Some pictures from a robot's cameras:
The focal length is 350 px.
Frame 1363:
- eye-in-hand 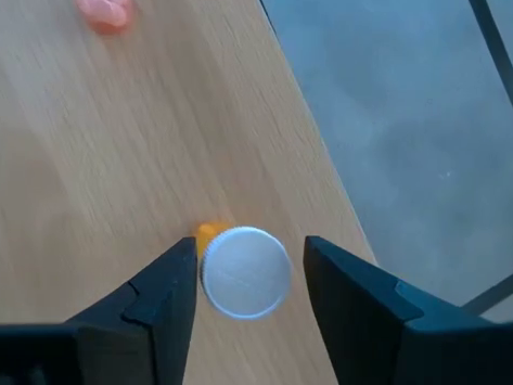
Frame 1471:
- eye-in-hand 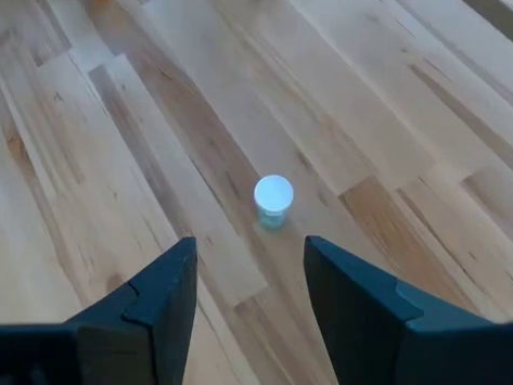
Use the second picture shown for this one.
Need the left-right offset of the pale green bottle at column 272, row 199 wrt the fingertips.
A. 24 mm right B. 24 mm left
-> A.
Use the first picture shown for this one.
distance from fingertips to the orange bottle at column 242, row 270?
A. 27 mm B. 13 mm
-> B.
